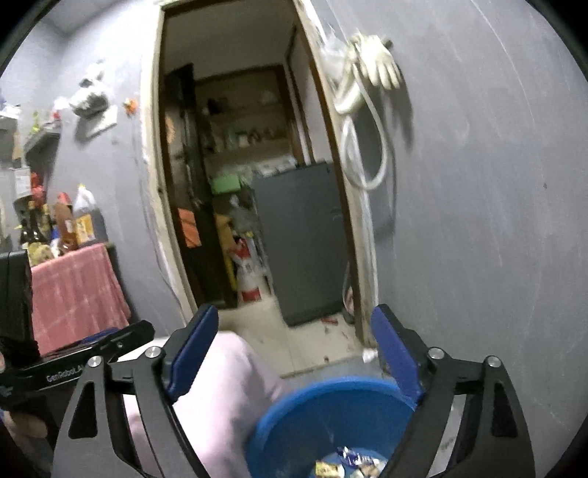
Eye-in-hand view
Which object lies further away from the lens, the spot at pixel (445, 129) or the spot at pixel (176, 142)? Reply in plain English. Ranking the spot at pixel (445, 129) and the spot at pixel (176, 142) by depth, the farther comes out as the spot at pixel (176, 142).
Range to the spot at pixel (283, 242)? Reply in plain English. From the lens, the spot at pixel (283, 242) is about 113.1 centimeters away.
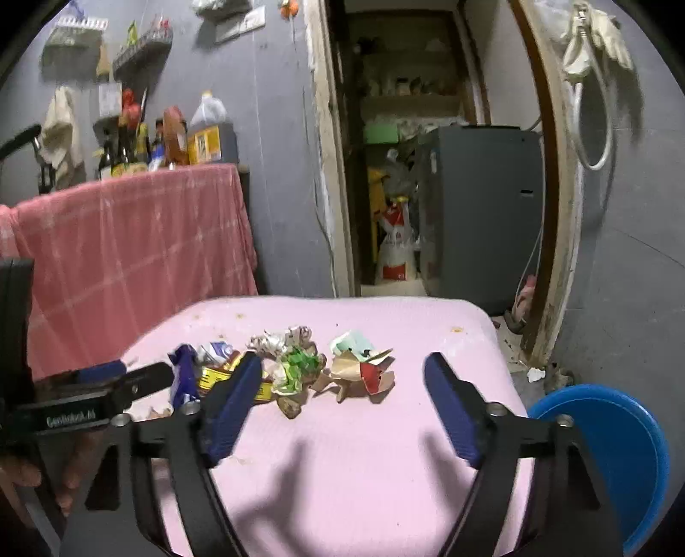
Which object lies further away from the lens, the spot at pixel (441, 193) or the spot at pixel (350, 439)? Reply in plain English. Ranking the spot at pixel (441, 193) and the spot at pixel (350, 439) by depth, the farther comes out as the spot at pixel (441, 193).
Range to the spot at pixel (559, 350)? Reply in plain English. From the lens, the spot at pixel (559, 350) is about 68.8 centimeters away.
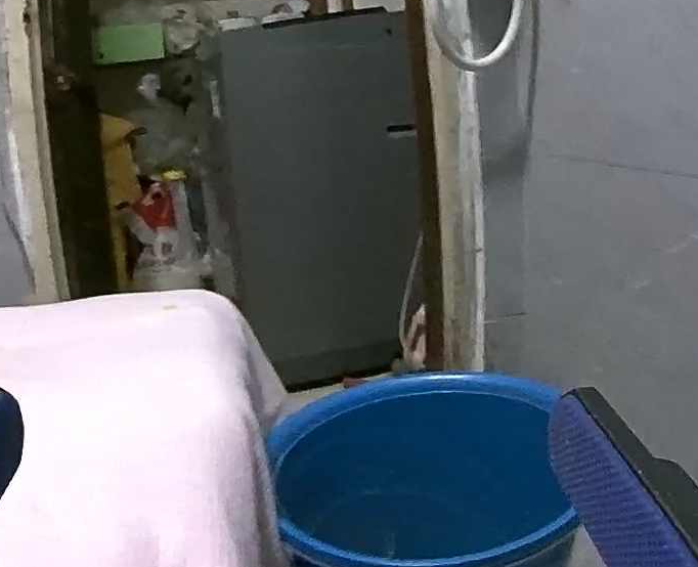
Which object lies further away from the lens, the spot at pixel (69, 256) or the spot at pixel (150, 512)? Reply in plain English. Ranking the spot at pixel (69, 256) and the spot at pixel (150, 512) by depth, the farther comes out as the spot at pixel (69, 256).
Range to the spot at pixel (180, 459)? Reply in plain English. From the lens, the spot at pixel (180, 459) is about 32.3 centimeters away.
